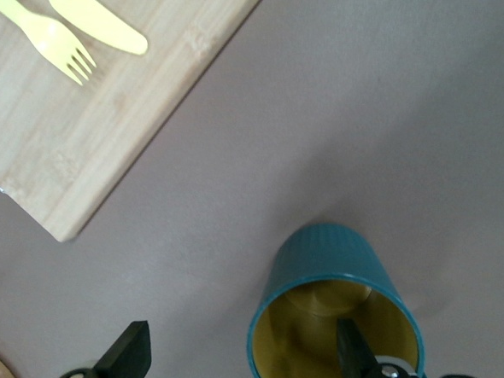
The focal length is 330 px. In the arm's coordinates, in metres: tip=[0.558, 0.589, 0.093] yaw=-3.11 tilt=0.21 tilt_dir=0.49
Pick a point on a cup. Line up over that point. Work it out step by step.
Cup: pixel (328, 276)
Going straight down, the gripper lands at: (272, 260)
Gap right in the picture ≈ 0.040 m
Gap up in the picture ≈ 0.030 m (measured parallel to the ground, though from here the point appears below the landing spot)
Picture right, in the arm's axes = (cos(yaw), sin(yaw)) = (cos(-3.11), sin(-3.11)) = (-1.000, -0.032)
Picture up, in the arm's axes = (-sin(yaw), cos(yaw)) = (0.032, -1.000)
Move = gap right × picture right + gap up × picture up = 0.040 × (-1.000, -0.032) + 0.030 × (0.032, -1.000) = (-0.039, -0.031) m
New position = tip + move = (0.558, 0.589) + (-0.039, -0.031) = (0.519, 0.558) m
Distance to move = √((-0.039)² + (-0.031)²) = 0.050 m
Lined up already (within 0.02 m)? 0.050 ≥ 0.02, so no
